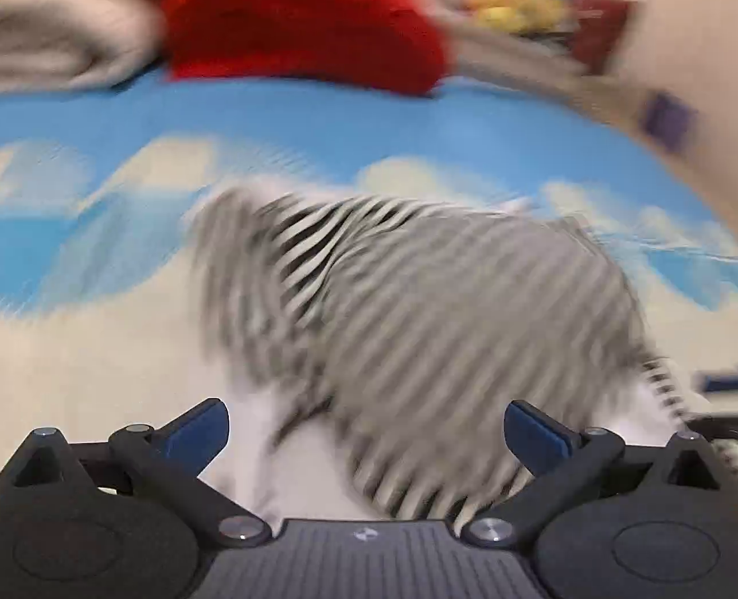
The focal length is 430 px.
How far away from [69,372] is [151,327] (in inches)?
2.76

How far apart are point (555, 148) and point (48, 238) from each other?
89.1cm

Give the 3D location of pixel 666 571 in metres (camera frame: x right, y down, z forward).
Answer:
(0.043, 0.039, 0.041)

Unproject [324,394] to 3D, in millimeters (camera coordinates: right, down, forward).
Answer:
(-27, 57, 254)

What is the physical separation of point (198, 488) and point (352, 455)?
0.578ft

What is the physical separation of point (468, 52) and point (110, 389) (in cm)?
144.0

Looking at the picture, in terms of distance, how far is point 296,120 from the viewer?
0.578 meters

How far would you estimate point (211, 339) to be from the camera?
0.283 m

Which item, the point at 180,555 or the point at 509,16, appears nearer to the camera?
the point at 180,555

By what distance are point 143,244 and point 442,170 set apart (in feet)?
1.326

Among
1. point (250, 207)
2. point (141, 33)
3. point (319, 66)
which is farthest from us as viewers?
point (319, 66)

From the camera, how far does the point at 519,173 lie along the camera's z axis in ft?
2.095

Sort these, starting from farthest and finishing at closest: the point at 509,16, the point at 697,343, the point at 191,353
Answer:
the point at 509,16 > the point at 697,343 > the point at 191,353

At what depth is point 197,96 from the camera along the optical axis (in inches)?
22.77

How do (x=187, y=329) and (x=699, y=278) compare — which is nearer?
(x=187, y=329)

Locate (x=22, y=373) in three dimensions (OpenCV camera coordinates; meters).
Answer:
(-0.234, 0.050, 0.215)

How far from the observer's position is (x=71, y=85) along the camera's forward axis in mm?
534

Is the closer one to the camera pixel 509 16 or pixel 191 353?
pixel 191 353

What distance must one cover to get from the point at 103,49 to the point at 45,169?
32.7 cm

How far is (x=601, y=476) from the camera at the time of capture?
0.075 metres

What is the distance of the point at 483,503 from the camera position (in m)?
0.217

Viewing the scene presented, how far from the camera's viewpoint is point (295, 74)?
2.375ft

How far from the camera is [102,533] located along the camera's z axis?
1.96 inches
